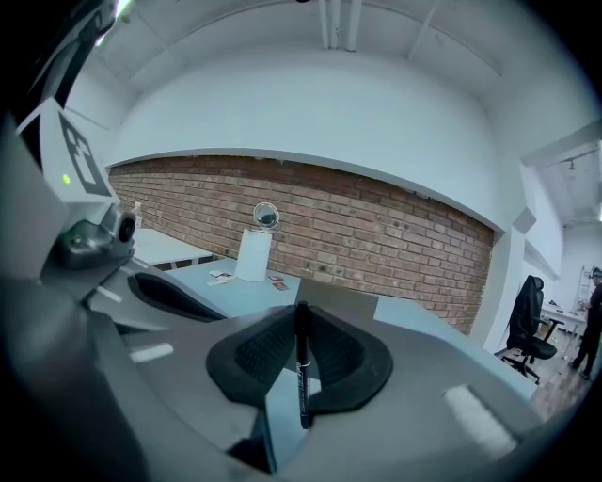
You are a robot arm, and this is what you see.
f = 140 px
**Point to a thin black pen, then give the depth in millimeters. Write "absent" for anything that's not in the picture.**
(x=302, y=368), 105 millimetres

